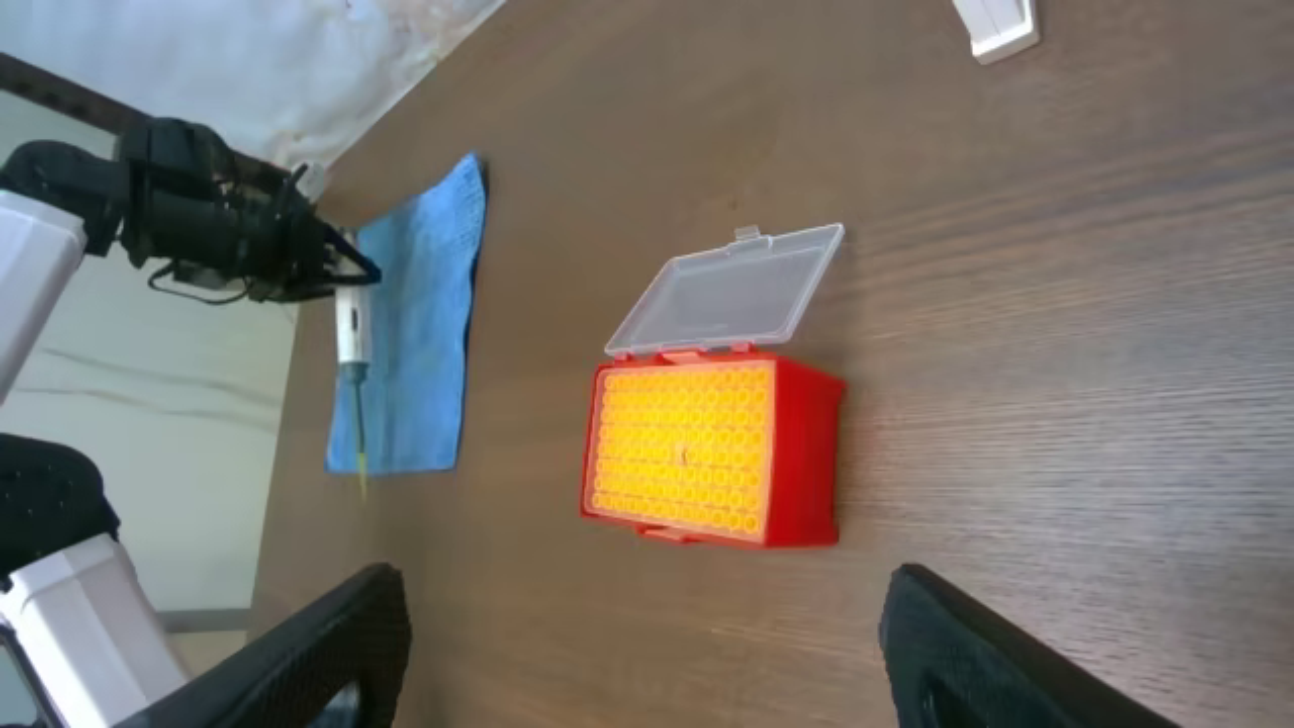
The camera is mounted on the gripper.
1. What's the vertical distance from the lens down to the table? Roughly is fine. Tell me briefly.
The lens's height over the table is 12 inches.
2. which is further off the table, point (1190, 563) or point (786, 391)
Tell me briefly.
Of point (1190, 563) and point (786, 391), point (786, 391) is higher.
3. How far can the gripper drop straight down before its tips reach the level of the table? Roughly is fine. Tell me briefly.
To bring its tips level with the table, the hand must descend 9 inches.
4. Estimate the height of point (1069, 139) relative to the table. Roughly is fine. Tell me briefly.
Relative to the table, the height of point (1069, 139) is 0 inches.
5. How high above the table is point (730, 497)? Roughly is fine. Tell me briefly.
Relative to the table, the height of point (730, 497) is 2 inches.
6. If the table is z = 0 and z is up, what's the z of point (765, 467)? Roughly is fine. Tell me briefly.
Relative to the table, the height of point (765, 467) is 2 inches.
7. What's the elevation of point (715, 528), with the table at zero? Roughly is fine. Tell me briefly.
Relative to the table, the height of point (715, 528) is 2 inches.
